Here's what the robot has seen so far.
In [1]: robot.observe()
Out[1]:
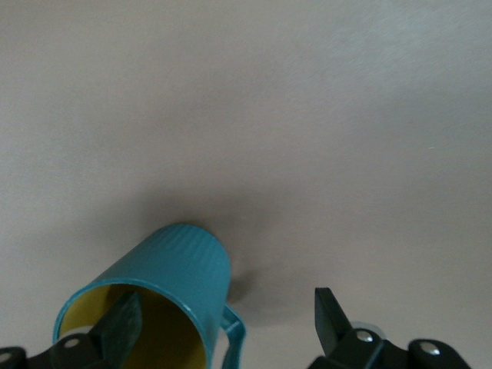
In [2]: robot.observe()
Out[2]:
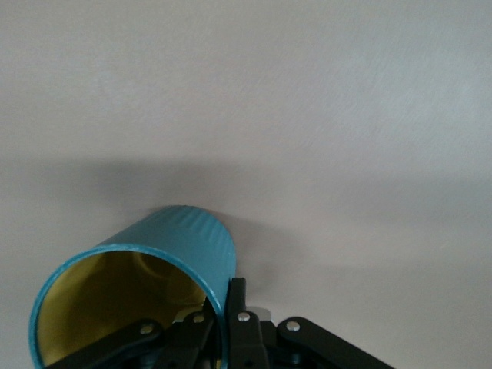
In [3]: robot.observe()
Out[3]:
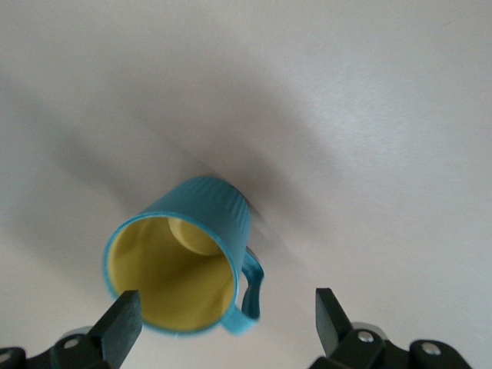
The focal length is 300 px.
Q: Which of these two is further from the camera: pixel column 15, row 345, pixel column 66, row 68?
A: pixel column 15, row 345
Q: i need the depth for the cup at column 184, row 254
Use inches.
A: 9.8
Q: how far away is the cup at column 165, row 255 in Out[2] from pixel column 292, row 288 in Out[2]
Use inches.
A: 4.7
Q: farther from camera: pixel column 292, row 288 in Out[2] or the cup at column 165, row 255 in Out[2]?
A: pixel column 292, row 288 in Out[2]
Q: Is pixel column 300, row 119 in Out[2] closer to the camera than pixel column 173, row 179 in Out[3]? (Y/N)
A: Y.
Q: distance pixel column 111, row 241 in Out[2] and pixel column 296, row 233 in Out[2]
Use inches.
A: 4.7
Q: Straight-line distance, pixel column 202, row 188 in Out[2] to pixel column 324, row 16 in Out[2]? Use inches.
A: 5.2
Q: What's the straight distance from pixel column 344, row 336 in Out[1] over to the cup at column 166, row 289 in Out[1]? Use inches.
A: 3.1
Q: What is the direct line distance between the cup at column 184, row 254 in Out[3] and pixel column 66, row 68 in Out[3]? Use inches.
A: 7.1
